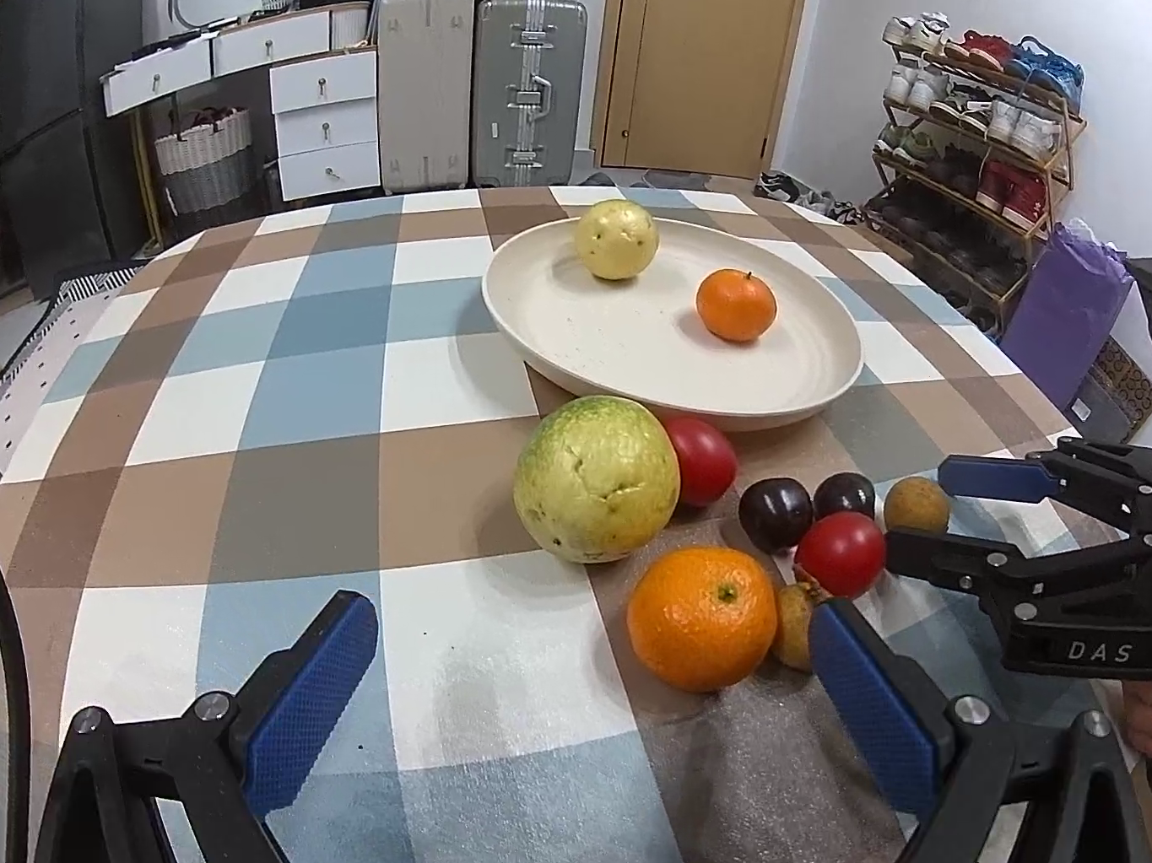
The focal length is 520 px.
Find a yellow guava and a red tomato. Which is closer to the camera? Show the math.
Yellow guava: pixel (617, 239), depth ≈ 29.5 cm
Red tomato: pixel (700, 462), depth ≈ 19.6 cm
Compare the depths: 19.6 < 29.5
Closer to the camera: red tomato
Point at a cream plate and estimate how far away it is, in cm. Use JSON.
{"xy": [776, 391], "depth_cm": 26.1}
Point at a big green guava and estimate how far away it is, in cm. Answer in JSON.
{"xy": [596, 489], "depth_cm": 15.6}
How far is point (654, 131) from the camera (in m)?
2.173
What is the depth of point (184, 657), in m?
0.132
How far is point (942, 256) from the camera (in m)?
1.417
